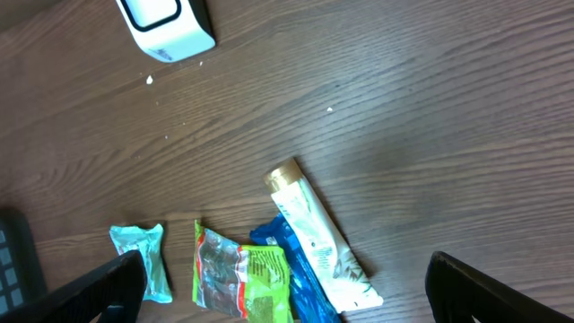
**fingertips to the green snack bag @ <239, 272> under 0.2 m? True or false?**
False

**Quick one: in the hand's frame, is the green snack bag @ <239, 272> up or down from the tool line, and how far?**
Down by 0.223 m

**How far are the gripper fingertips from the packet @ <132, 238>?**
0.424 m

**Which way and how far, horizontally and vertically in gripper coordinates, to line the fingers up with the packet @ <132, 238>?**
Left by 0.233 m, then down by 0.220 m

